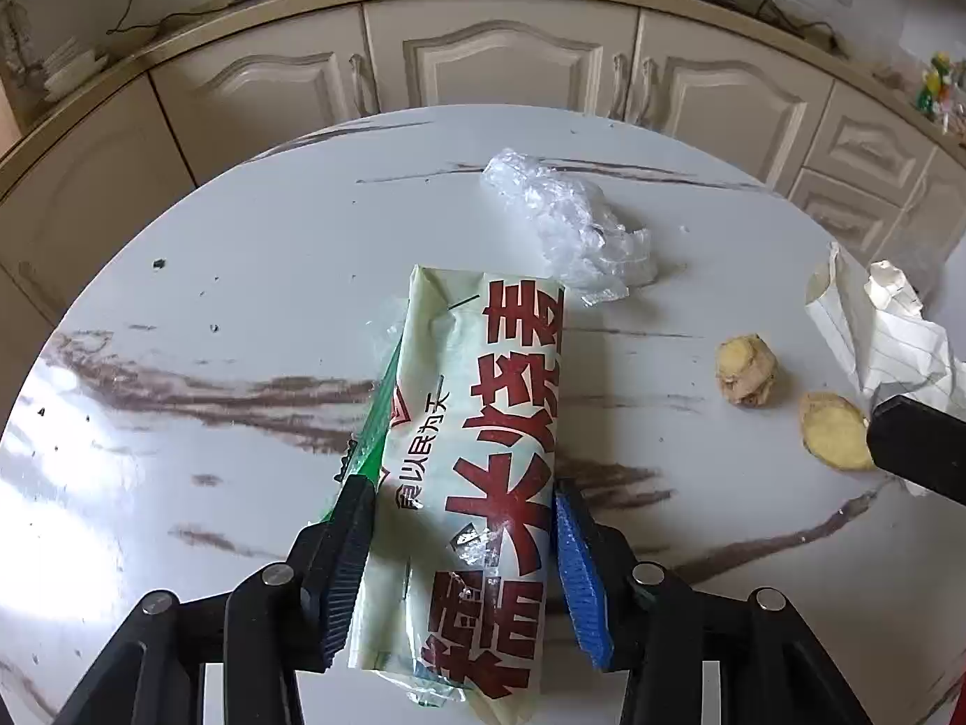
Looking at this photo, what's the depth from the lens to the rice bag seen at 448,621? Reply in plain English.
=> Roughly 10 centimetres.
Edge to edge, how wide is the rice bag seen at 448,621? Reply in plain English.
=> Roughly 5 centimetres.
